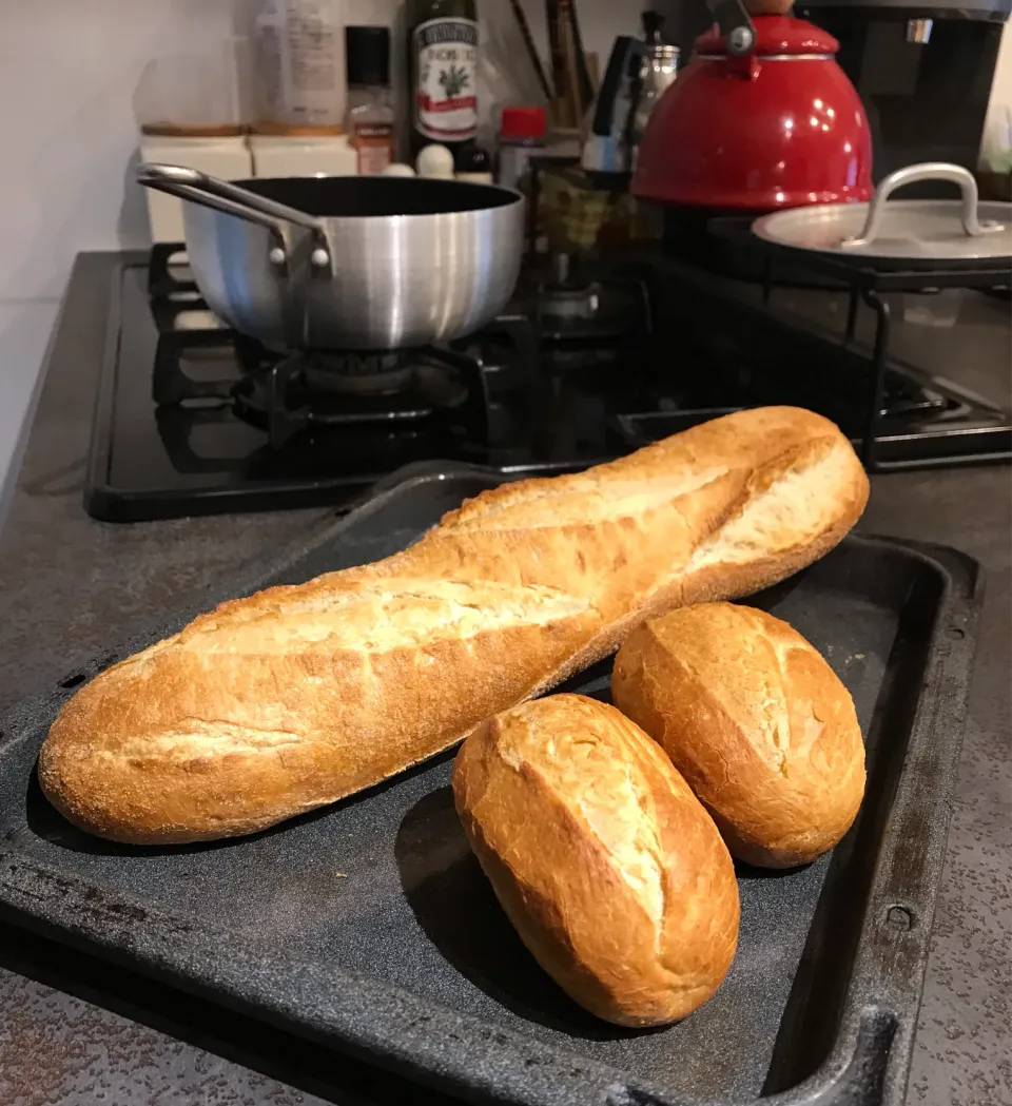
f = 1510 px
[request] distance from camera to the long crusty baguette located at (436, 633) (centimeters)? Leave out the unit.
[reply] 67.1
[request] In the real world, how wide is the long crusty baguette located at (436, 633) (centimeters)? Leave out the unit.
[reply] 8.1
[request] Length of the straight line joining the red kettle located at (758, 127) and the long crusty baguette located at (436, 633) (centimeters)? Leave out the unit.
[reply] 46.8
